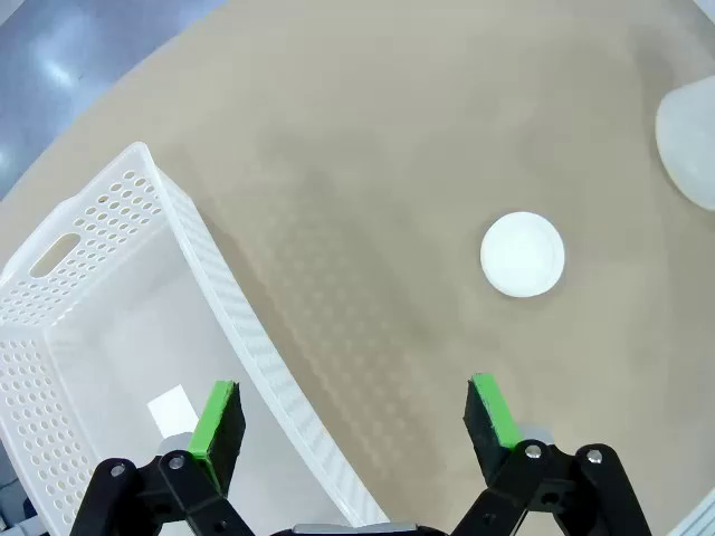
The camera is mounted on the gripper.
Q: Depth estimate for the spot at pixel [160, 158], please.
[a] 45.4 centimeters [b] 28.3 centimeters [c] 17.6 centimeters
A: [b] 28.3 centimeters
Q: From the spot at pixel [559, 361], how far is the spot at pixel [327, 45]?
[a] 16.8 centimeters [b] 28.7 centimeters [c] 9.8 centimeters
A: [b] 28.7 centimeters
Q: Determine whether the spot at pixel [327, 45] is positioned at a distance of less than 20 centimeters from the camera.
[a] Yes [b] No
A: [b] No
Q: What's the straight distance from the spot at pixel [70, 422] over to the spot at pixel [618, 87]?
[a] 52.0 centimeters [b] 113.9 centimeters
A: [a] 52.0 centimeters
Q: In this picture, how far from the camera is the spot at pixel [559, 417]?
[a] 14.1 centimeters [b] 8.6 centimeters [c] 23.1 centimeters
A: [c] 23.1 centimeters
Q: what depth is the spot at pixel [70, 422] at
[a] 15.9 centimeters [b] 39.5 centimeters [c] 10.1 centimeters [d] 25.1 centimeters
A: [d] 25.1 centimeters
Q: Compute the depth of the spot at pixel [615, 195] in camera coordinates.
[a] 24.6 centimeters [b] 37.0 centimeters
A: [a] 24.6 centimeters
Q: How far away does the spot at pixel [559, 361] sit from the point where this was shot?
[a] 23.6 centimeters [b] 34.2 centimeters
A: [a] 23.6 centimeters
